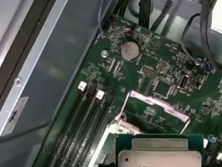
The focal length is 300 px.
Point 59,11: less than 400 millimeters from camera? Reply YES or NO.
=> YES.
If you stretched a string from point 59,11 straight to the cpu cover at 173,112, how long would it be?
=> Approximately 183 millimeters.
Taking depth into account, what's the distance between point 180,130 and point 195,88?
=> Approximately 47 millimeters.
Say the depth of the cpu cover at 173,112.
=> Approximately 319 millimeters.
